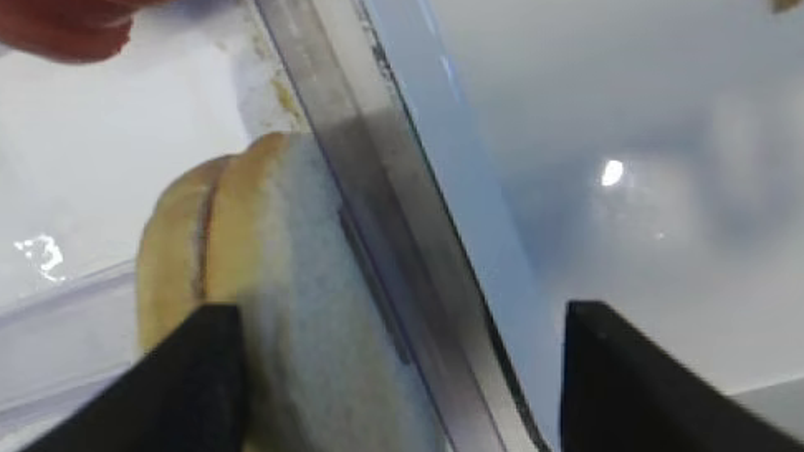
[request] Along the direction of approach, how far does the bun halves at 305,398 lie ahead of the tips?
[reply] 0.007 metres
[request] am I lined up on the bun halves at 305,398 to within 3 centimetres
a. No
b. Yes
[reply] b
